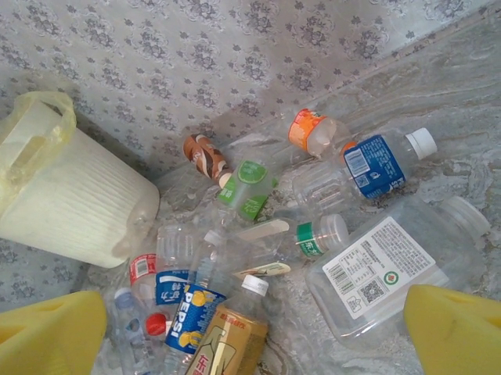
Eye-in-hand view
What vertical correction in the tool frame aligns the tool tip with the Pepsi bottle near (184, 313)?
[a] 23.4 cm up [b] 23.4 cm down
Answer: [b]
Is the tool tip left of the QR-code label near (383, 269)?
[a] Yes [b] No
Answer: [a]
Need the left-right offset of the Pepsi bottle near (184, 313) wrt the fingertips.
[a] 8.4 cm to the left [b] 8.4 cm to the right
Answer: [a]
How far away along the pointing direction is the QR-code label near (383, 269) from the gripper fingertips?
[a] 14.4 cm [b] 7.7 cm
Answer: [a]
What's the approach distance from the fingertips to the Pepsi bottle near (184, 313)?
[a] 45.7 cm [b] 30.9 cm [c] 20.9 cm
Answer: [c]
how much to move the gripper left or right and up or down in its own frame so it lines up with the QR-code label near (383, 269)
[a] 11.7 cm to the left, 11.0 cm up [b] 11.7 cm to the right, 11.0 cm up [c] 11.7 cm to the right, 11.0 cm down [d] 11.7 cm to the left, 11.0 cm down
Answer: [c]
